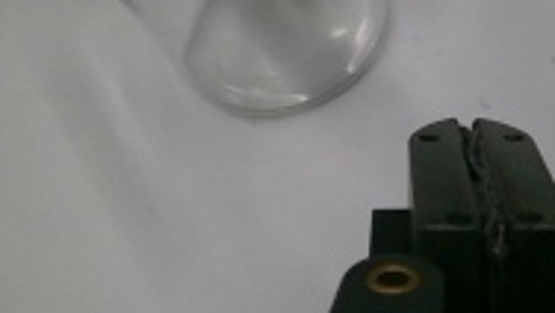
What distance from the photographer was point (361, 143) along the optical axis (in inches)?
7.86

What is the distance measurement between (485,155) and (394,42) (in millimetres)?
131

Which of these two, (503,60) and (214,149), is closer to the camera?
(503,60)

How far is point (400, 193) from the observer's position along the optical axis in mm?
188

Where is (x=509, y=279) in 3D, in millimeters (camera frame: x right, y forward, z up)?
(27, 71, -14)

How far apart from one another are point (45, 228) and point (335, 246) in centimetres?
9.6

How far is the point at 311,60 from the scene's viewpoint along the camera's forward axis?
196 mm

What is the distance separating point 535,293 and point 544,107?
0.128 m

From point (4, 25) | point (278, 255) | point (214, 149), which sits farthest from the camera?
point (4, 25)

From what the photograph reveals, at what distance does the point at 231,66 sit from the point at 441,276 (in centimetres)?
13.6

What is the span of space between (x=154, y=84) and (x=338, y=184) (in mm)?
81

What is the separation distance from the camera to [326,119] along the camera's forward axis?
0.681ft

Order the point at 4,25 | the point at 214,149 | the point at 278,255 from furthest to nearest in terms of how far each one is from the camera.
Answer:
the point at 4,25
the point at 214,149
the point at 278,255

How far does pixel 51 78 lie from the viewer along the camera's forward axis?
257 millimetres

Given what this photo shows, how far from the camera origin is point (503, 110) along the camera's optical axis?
188 mm

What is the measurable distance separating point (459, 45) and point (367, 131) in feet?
0.139

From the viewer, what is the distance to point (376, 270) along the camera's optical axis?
7.2cm

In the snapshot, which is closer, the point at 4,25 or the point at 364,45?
the point at 364,45

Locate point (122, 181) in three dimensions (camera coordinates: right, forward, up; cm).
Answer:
(-4.8, 22.3, -0.8)

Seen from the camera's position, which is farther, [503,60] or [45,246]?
[45,246]

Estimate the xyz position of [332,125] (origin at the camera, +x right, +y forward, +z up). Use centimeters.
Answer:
(1.8, 20.6, 1.0)

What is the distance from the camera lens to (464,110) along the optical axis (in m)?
0.192

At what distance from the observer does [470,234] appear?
0.074 meters
